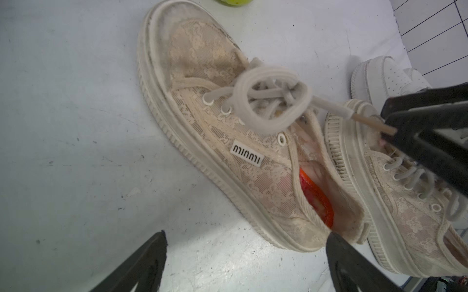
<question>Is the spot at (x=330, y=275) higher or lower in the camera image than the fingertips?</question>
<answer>The spot at (x=330, y=275) is lower in the camera image.</answer>
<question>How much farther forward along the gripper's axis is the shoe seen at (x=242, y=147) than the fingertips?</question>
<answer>It's 55 millimeters.</answer>
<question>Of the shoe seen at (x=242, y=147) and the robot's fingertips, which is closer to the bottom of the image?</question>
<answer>The robot's fingertips are closer to the bottom edge than the shoe seen at (x=242, y=147).</answer>
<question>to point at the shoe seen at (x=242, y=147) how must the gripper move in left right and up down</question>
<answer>2 millimeters right and 28 millimeters up.</answer>
